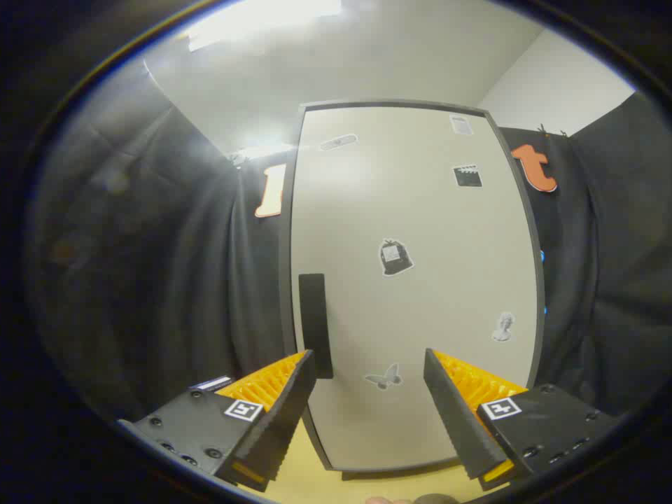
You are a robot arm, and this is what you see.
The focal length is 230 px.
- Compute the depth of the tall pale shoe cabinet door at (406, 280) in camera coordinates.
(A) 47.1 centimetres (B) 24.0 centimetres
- B
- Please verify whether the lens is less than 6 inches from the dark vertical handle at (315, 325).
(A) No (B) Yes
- A
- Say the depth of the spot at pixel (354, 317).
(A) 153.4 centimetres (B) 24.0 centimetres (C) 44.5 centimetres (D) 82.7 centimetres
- B
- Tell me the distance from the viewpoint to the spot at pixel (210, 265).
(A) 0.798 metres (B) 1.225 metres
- A
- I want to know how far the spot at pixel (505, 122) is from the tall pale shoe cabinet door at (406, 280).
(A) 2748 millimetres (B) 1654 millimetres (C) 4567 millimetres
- B
